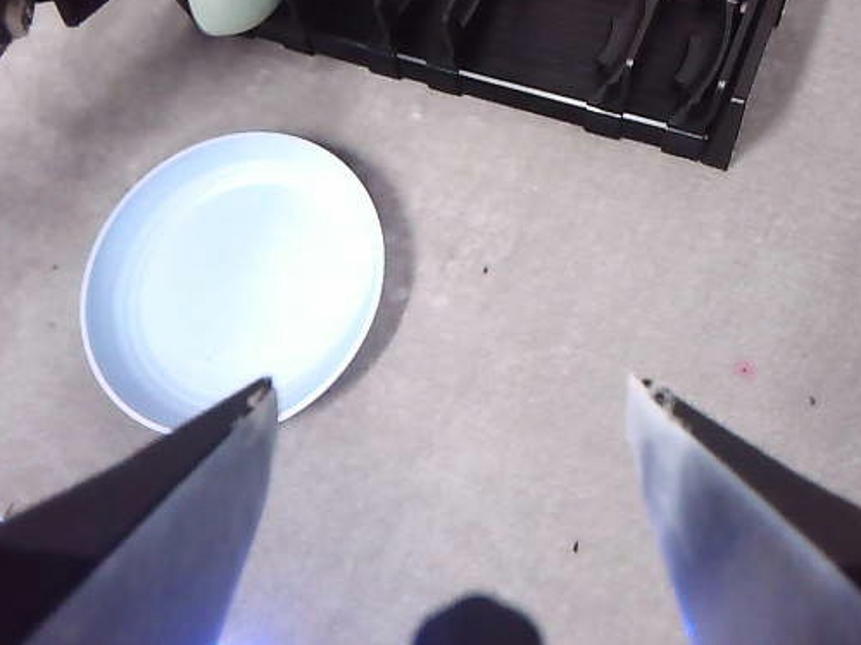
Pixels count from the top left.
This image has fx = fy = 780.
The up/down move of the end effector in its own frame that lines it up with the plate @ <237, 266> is 12.5 centimeters down.
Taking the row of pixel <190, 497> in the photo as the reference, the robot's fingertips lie above it.
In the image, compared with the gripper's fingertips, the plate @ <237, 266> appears higher.
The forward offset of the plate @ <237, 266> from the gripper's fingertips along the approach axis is 35.8 centimeters.
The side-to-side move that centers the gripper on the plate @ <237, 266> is 15.1 centimeters to the left.
